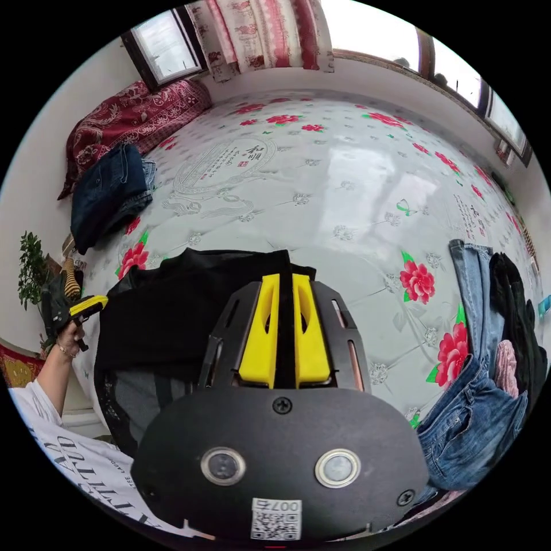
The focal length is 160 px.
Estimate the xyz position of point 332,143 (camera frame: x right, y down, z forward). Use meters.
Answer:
(0.162, -0.406, 0.358)

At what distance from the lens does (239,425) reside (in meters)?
0.038

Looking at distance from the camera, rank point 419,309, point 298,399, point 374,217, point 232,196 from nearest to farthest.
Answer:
1. point 298,399
2. point 419,309
3. point 374,217
4. point 232,196

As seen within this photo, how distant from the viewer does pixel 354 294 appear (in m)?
0.222

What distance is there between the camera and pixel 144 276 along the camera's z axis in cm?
28.0

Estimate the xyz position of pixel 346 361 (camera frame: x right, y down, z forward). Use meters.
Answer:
(0.030, 0.034, 0.061)

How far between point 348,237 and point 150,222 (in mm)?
502

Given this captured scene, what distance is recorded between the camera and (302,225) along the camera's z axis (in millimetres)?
272

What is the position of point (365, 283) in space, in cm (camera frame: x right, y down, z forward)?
(13.4, 0.3, 22.4)

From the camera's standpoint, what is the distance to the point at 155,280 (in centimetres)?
26.7

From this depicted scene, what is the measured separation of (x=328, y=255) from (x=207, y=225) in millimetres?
245

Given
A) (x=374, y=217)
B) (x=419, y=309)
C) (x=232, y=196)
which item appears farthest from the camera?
(x=232, y=196)

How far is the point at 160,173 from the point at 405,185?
83.0cm

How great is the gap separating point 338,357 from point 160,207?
541 millimetres

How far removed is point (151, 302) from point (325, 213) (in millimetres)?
358

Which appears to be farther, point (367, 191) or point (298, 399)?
point (367, 191)

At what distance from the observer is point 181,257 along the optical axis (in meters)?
0.272

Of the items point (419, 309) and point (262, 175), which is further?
point (262, 175)

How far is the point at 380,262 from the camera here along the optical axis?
0.758ft

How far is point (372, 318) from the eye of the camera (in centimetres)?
20.7

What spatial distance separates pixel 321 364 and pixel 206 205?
38.7 centimetres

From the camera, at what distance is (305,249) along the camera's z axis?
0.256 m

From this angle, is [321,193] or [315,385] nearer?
[315,385]
